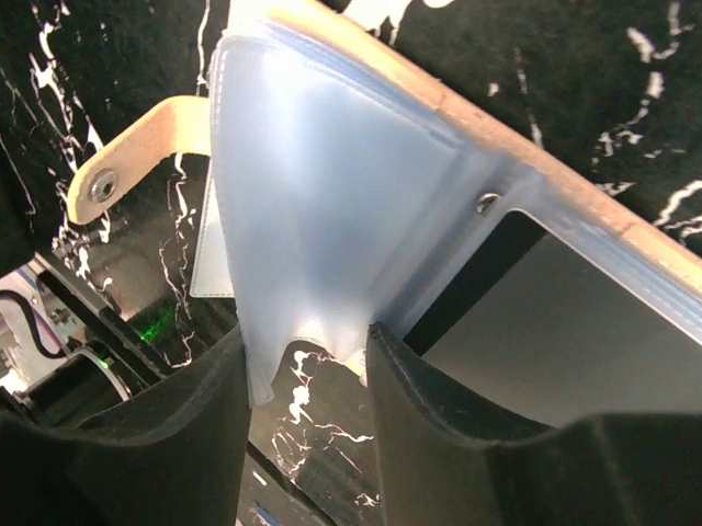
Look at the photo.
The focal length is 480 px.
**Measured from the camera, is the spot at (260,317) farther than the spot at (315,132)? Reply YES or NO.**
YES

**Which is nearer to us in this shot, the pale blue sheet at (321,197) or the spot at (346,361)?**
the pale blue sheet at (321,197)

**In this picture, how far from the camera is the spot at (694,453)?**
3.3 centimeters

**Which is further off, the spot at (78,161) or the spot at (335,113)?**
the spot at (78,161)

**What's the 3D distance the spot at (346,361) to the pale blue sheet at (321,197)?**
7.2 centimeters

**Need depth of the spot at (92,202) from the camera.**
12.1 centimeters

